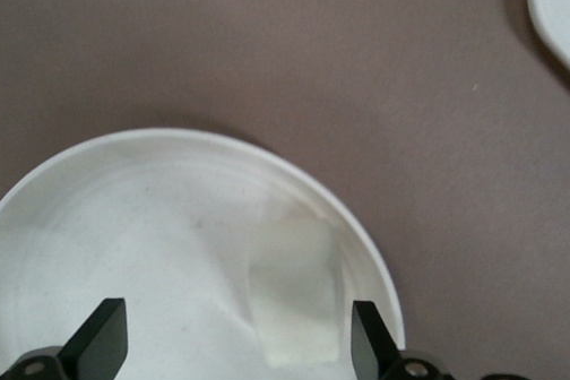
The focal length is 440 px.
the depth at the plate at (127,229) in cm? 20.1cm
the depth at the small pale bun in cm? 19.6cm
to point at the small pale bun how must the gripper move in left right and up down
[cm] Right by 2.3cm / up by 0.1cm
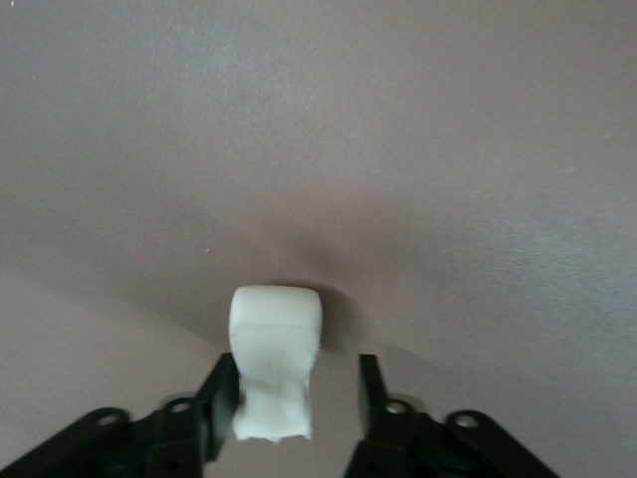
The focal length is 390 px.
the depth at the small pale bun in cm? 14.6cm
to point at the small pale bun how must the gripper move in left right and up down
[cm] Left by 0.8cm / up by 2.7cm
